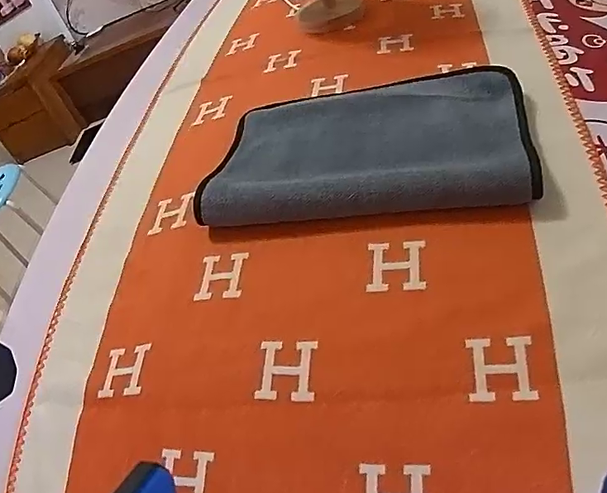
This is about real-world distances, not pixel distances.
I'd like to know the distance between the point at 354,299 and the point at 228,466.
15 cm
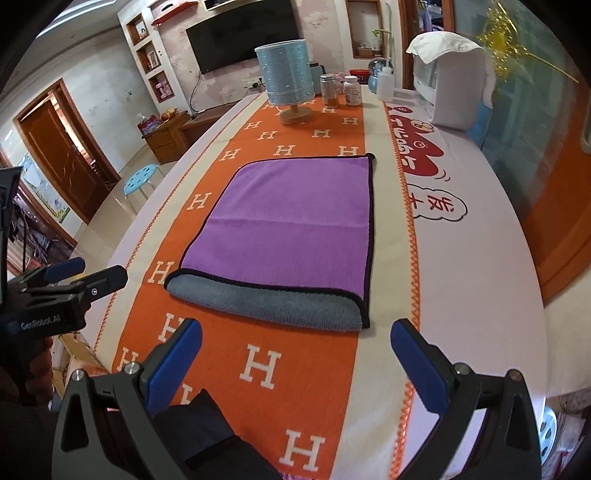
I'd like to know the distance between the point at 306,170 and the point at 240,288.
26 cm
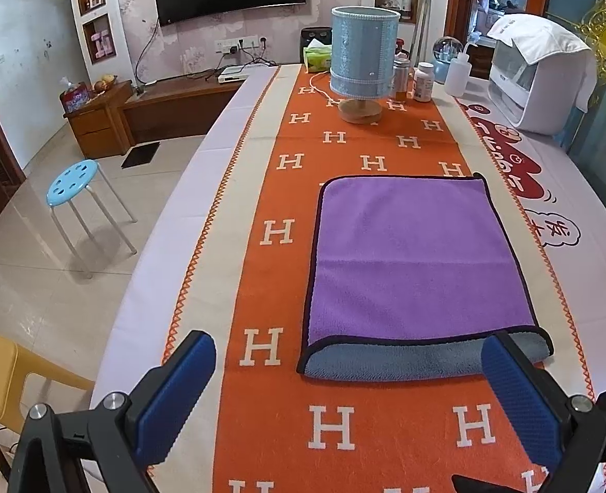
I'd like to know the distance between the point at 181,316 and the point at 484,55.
185 cm
